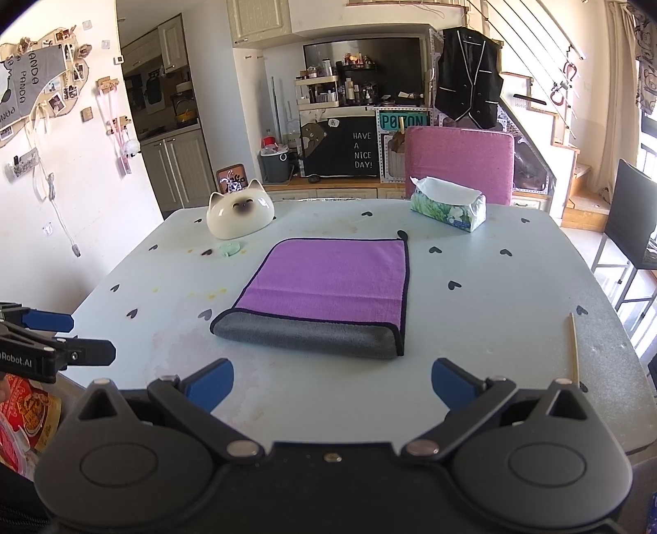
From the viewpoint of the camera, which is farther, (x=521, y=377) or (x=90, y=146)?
(x=90, y=146)

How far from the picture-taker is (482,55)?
1.369 metres

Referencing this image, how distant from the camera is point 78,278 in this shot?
94.0 cm

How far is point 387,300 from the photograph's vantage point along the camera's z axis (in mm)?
486

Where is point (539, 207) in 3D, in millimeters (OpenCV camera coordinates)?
(1629, -616, 1990)

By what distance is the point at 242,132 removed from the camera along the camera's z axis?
2.112m

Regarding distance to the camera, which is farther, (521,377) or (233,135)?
(233,135)

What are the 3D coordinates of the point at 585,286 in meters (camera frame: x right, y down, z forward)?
(0.492, 0.003, 0.453)

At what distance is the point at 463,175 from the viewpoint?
1753 millimetres

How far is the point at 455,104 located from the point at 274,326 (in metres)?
1.936

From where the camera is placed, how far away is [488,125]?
166.3 centimetres

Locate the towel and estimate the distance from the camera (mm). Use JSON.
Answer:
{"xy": [329, 284], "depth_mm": 534}

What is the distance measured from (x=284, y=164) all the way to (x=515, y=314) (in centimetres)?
226.3

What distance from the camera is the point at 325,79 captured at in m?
1.851

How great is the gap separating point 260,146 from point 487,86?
5.987ft

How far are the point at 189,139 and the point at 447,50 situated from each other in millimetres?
2144

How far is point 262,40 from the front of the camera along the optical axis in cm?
161.5

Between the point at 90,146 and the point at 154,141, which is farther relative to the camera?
the point at 154,141
